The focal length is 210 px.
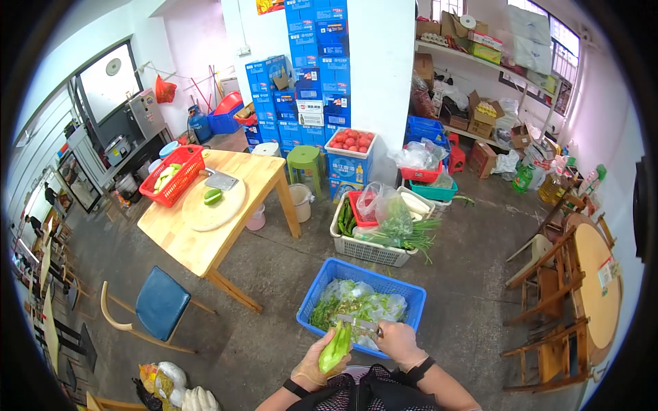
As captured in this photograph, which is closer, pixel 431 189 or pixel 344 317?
pixel 344 317

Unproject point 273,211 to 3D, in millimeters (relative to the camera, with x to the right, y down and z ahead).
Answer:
(-450, 15, 1647)

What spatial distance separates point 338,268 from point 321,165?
87.3 cm

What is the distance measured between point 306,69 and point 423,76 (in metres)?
1.319

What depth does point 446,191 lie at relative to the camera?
4.347 feet

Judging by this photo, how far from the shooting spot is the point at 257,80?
4.129 feet

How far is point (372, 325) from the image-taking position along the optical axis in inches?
16.11

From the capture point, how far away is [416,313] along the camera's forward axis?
0.954 meters

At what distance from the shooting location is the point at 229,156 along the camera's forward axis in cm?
109.4

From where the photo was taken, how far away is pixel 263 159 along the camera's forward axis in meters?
1.062

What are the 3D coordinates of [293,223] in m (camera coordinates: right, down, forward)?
(-0.239, 0.090, 1.408)

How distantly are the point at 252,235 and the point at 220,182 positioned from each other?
0.681m

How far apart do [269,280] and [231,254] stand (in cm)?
33.4

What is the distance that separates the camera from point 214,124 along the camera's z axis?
79.37 inches

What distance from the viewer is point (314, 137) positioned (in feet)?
5.164

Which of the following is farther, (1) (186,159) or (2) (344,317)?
(1) (186,159)

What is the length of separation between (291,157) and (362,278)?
94.9 cm

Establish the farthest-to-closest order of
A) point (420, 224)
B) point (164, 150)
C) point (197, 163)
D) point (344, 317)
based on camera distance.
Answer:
1. point (164, 150)
2. point (420, 224)
3. point (197, 163)
4. point (344, 317)

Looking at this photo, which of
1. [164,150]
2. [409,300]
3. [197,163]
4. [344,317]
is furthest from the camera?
[164,150]

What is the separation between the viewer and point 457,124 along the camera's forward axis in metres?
1.902

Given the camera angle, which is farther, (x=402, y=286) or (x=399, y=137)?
(x=399, y=137)

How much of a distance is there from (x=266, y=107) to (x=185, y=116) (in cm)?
113.6

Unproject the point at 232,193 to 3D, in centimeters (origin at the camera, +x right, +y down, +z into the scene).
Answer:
(-43.5, -7.4, 87.2)
